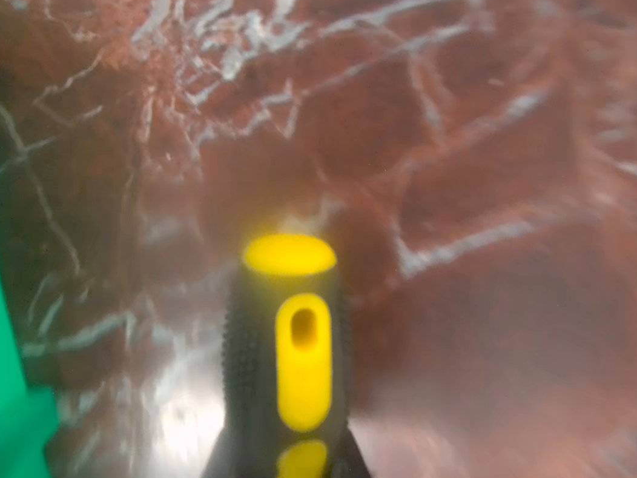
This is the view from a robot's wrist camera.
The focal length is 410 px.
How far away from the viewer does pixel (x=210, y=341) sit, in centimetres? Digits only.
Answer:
10.9
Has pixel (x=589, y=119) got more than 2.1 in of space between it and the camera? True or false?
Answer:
True.
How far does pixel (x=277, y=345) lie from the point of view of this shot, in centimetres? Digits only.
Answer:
7.0
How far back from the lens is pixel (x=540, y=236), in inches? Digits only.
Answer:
4.1
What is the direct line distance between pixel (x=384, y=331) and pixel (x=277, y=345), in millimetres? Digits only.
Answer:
45
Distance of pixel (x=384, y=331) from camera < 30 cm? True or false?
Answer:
True.
